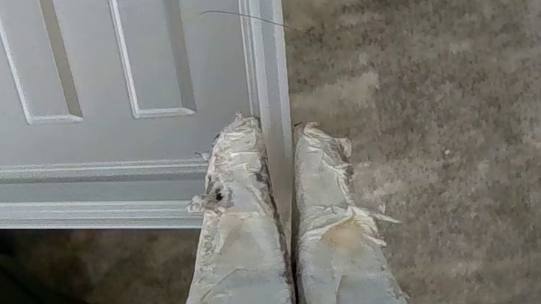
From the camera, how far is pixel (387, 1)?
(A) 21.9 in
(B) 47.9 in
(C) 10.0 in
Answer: (A) 21.9 in
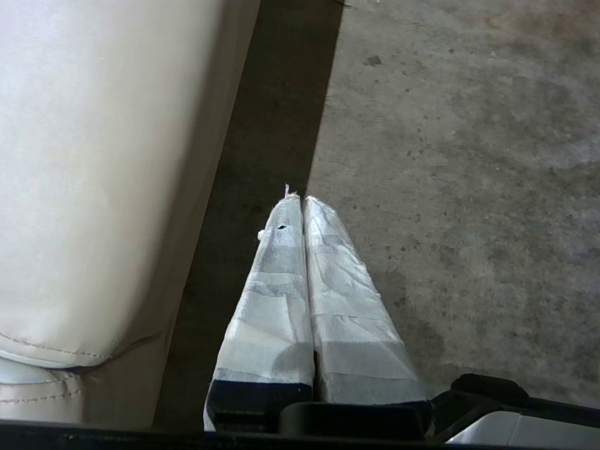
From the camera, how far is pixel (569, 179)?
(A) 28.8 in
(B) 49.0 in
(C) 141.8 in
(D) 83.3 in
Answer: (A) 28.8 in
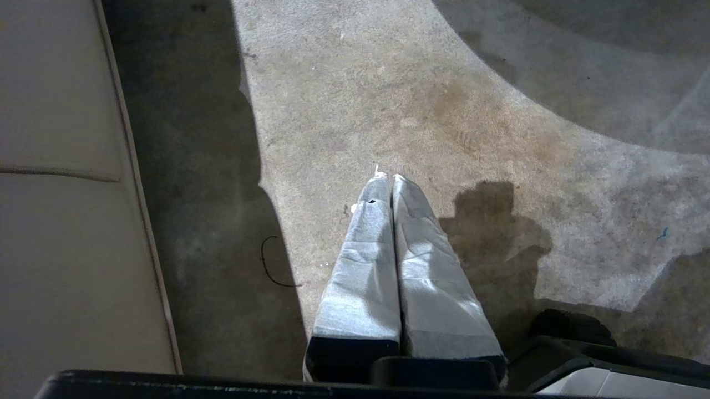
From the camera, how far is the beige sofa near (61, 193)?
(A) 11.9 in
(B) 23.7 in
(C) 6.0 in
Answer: (A) 11.9 in
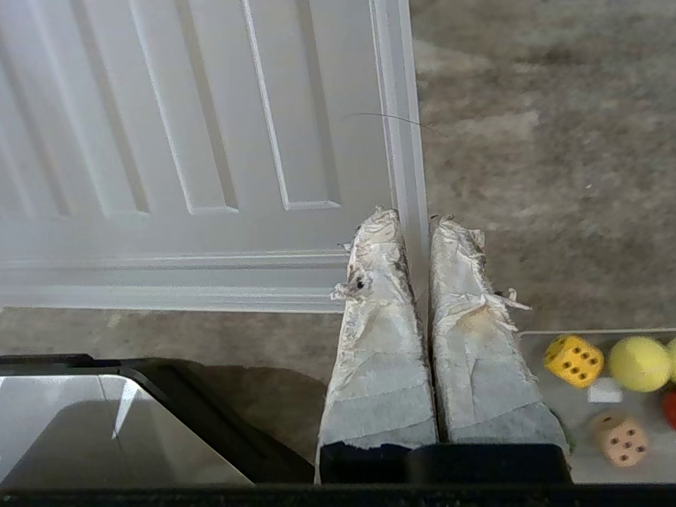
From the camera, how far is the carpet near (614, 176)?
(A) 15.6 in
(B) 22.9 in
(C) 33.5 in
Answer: (B) 22.9 in
